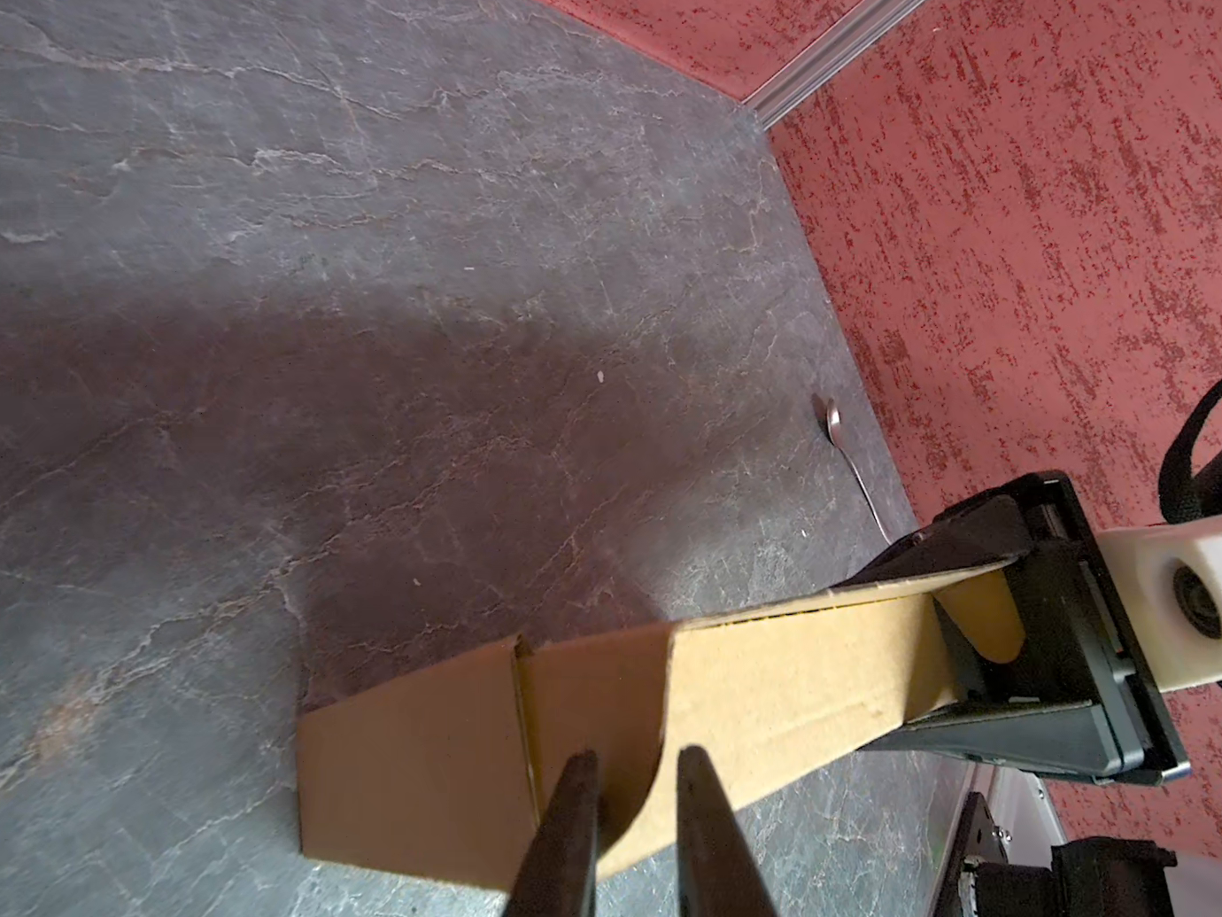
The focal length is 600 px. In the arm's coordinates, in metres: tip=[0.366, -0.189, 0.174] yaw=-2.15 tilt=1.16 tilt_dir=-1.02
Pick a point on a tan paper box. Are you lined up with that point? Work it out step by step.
Tan paper box: pixel (429, 765)
Where the gripper would land if lowered straight down: (496, 792)
Error right in the image: about 0.000 m
Error up in the image: about 0.006 m
Image right, in the arm's axes = (cos(yaw), sin(yaw)) = (cos(-2.15), sin(-2.15)) = (-0.547, -0.837)
Image up, in the arm's axes = (-sin(yaw), cos(yaw)) = (0.837, -0.547)
Move = error right * image right + error up * image up = 0.000 * (-0.547, -0.837) + 0.006 * (0.837, -0.547) = (0.005, -0.003) m
New position = tip + move = (0.366, -0.189) + (0.005, -0.003) = (0.371, -0.192) m
Distance to move = sqrt(0.005^2 + (-0.003)^2) = 0.006 m
Lined up (within 0.02 m)? 0.006 < 0.02, so yes
